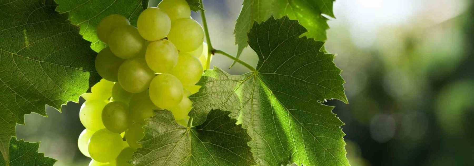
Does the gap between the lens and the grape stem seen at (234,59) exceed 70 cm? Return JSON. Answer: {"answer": false}
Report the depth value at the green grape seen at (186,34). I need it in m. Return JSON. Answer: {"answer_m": 0.317}
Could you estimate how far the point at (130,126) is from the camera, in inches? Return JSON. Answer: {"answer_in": 13.0}
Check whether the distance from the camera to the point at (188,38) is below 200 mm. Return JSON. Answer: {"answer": false}
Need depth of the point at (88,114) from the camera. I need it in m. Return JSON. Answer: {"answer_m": 0.345}
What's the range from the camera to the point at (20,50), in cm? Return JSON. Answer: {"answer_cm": 30.3}
